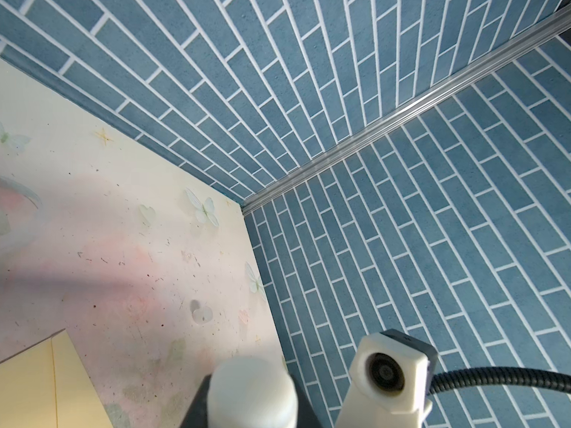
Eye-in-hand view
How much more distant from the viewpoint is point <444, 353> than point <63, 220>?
From the camera, point <444, 353> is more distant than point <63, 220> by 320 millimetres.
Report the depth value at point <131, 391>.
From where the picture was taken, point <131, 391> is about 259 millimetres away.
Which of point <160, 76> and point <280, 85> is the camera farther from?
For point <160, 76> versus point <280, 85>, the deeper object is point <280, 85>.
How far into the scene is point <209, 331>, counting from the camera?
Point <209, 331> is at a depth of 425 millimetres.
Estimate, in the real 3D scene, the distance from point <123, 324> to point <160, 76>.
The distance from point <123, 324> to point <160, 76> is 373 millimetres.
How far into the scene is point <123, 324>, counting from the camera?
The camera is separated from point <123, 324> by 287 millimetres.
